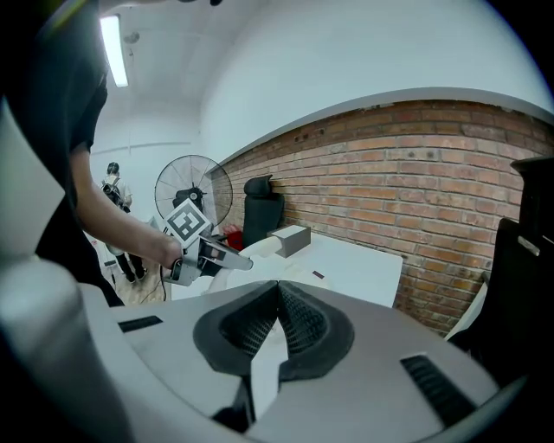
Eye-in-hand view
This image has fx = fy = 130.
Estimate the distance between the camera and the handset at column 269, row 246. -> The handset at column 269, row 246 sits about 30.4 cm away.
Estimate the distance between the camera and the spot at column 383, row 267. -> The spot at column 383, row 267 sits about 41.7 cm away.
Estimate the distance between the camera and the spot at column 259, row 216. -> The spot at column 259, row 216 sits about 107.3 cm away.
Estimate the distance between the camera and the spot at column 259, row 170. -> The spot at column 259, row 170 sits about 119.5 cm away.
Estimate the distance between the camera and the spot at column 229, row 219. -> The spot at column 229, row 219 sits about 208.1 cm away.
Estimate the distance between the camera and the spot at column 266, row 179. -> The spot at column 266, row 179 sits about 92.5 cm away.
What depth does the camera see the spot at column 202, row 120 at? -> Approximately 202.3 cm.
